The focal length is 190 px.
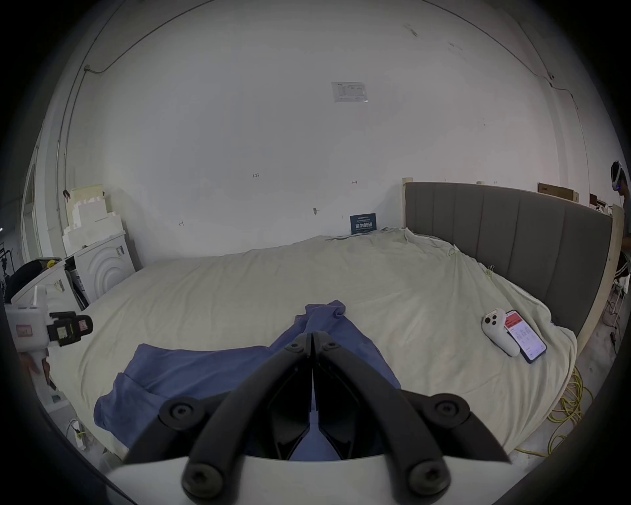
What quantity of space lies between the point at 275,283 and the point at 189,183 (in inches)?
39.30

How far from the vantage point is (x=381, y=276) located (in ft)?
1.948

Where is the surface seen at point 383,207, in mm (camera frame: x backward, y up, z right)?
(-1172, 303, 452)

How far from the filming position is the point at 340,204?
3.782ft

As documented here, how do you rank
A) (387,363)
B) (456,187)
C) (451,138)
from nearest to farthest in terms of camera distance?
(387,363), (456,187), (451,138)

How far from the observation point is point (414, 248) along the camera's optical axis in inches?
29.12

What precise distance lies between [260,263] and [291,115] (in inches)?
35.86

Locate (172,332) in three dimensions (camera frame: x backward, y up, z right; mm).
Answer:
(-419, -237, -430)

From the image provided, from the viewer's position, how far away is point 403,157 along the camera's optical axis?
106.5cm

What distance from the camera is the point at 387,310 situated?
43.8cm

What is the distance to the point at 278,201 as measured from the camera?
1.123 m

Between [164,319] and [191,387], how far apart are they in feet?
1.136

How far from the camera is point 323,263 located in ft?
2.522

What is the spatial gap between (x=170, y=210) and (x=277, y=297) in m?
1.160

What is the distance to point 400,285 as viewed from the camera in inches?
20.49

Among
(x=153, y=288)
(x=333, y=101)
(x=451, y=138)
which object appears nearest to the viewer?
(x=153, y=288)

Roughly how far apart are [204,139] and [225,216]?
1.825ft

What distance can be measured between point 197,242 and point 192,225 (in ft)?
0.428

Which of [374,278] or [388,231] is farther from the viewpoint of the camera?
[388,231]

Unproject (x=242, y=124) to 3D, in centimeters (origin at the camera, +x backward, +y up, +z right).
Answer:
(-94.0, 80.9, -46.6)

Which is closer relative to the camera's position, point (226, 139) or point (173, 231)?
point (226, 139)

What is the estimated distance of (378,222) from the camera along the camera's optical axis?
120.2cm
